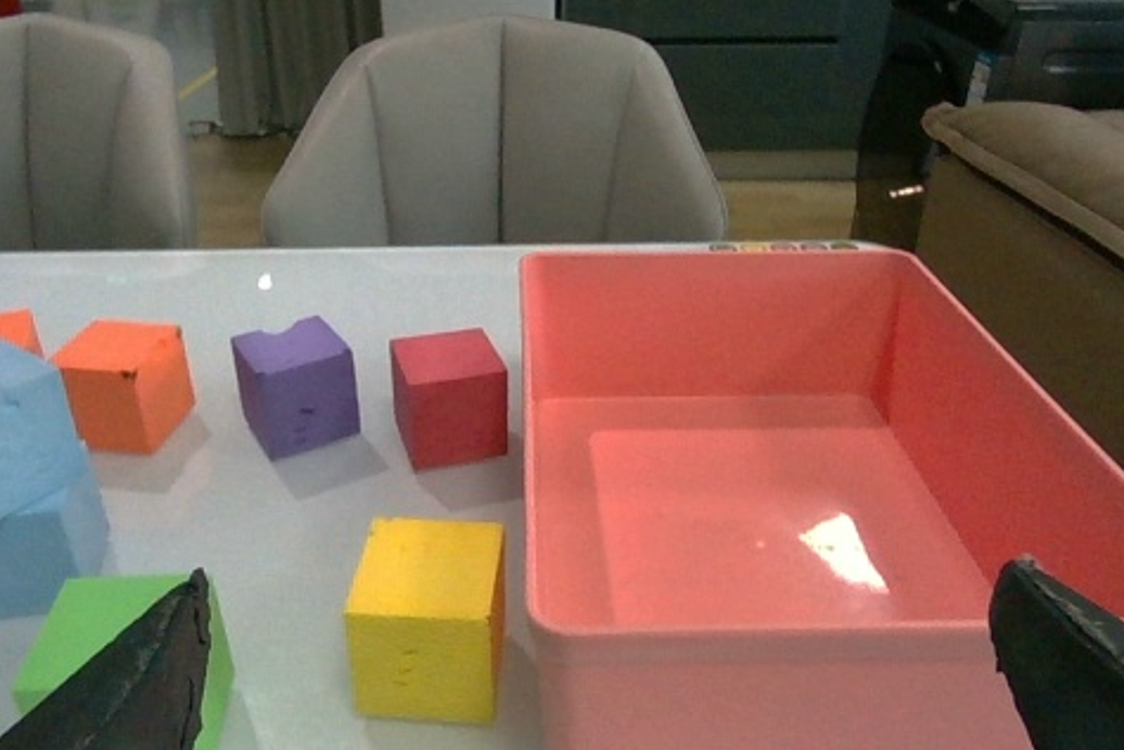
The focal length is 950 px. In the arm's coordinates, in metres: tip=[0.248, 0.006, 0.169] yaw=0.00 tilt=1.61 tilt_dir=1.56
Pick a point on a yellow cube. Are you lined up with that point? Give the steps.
Yellow cube: pixel (430, 615)
Where the gripper would land if lowered straight down: below the image
Offset right in the image ≈ -0.036 m
Offset up in the image ≈ 0.212 m
Image right, in the arm's axes = (cos(yaw), sin(yaw)) = (cos(0.00), sin(0.00)) = (1.000, 0.000)
Image up, in the arm's axes = (-sin(yaw), cos(yaw)) = (0.000, 1.000)
Move = offset right · image right + offset up · image up = -0.036 · (1.000, 0.000) + 0.212 · (0.000, 1.000) = (-0.036, 0.212) m
Goal = tip + move = (0.248, 0.006) + (-0.036, 0.212) = (0.212, 0.218) m
Length of the move = √((-0.036)² + 0.212²) = 0.215 m
Lined up (within 0.02 m)? 0.215 ≥ 0.02, so no
